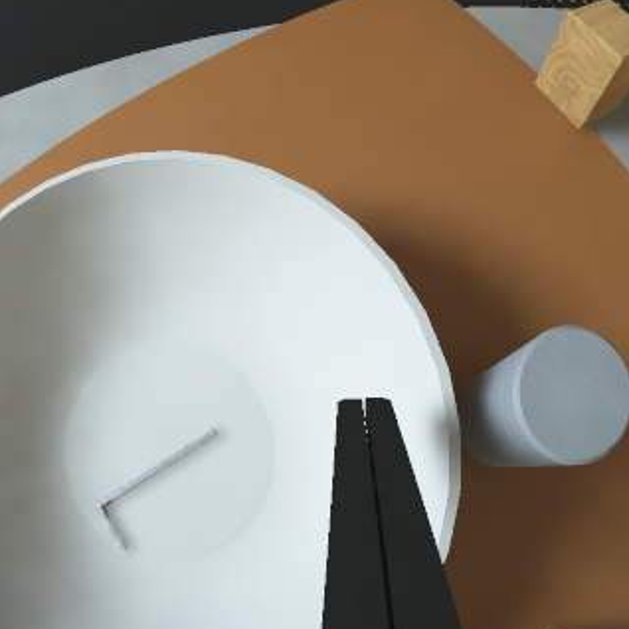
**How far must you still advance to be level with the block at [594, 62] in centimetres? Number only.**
11.4

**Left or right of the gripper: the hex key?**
left

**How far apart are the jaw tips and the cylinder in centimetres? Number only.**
4.5

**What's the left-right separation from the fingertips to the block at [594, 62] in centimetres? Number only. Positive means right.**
+10.6

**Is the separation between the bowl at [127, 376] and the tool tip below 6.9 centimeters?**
No.

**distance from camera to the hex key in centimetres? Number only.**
15.9

